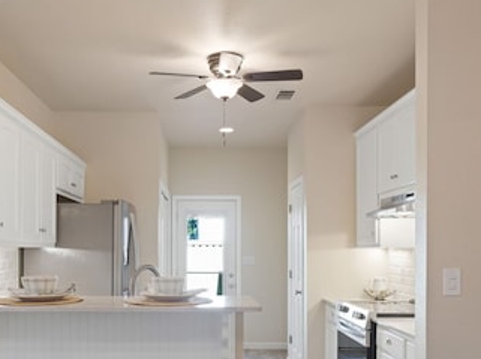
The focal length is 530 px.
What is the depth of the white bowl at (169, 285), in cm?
225.0
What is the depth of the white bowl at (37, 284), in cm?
225.4
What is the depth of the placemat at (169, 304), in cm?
223.3
